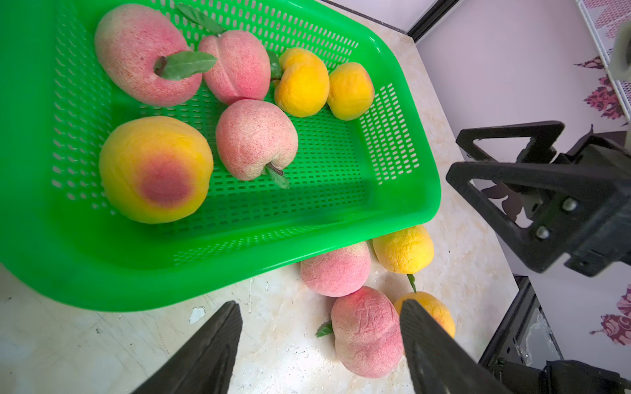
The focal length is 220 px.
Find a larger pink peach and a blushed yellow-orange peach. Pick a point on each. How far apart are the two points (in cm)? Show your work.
Larger pink peach: at (136, 36), depth: about 16.4 cm
Blushed yellow-orange peach: at (156, 155), depth: about 14.2 cm
Gap across the image: about 9.2 cm
Depth gap = 16.4 - 14.2 = 2.2 cm
Distance = sqrt(gap across the image^2 + depth gap^2) = sqrt(9.2^2 + 2.2^2) = 9.5 cm
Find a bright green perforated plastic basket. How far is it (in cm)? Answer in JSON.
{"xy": [97, 260], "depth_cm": 11.0}
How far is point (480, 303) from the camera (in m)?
0.438
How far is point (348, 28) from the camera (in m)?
0.297
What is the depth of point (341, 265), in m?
0.214
